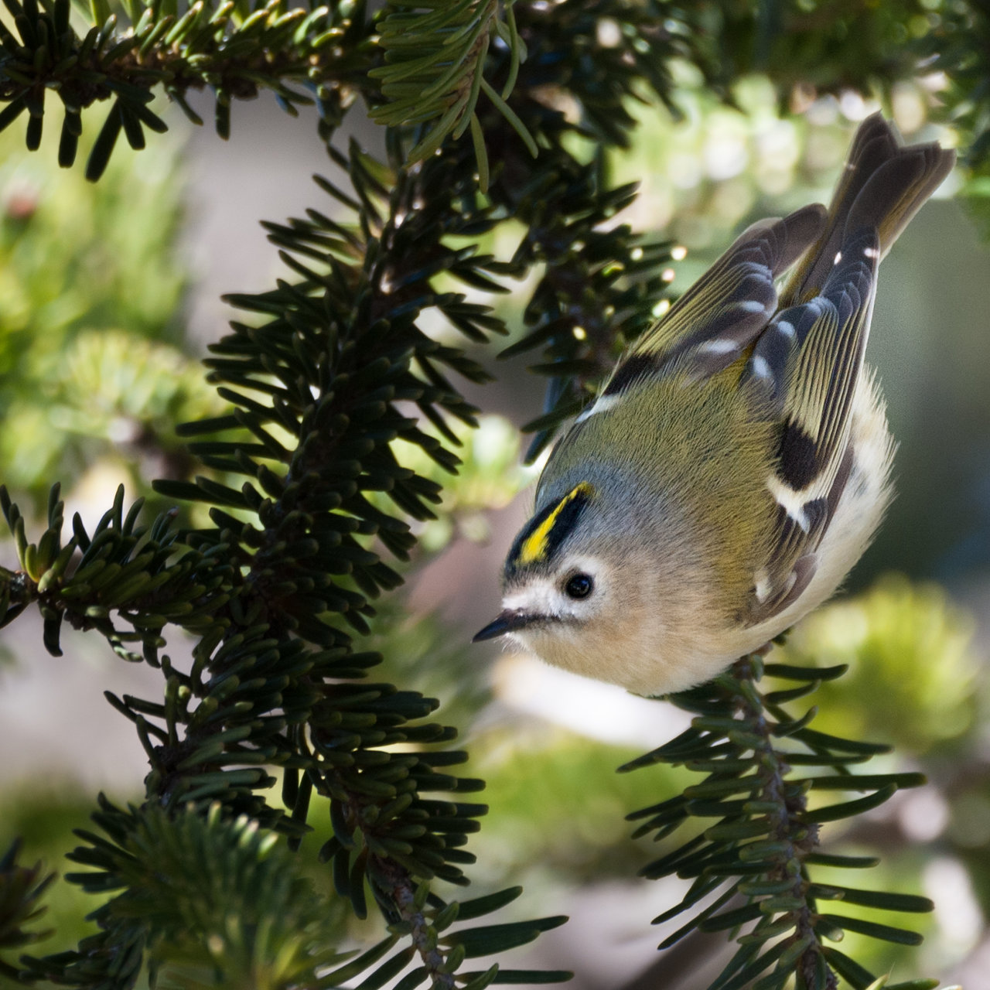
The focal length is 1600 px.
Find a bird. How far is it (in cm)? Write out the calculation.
Location: (724, 451)
Opposite edges: (586, 675), (918, 144)
Size in pixels = √((918 - 586)² + (675 - 144)²) = 626 px
Real size ≈ 8.0 cm
Depth = focal length · real size / size in pixels = 1600 · 8.0 / 626 = 20.4 cm
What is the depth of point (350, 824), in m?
0.14
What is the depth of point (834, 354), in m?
0.21
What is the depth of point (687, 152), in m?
0.22
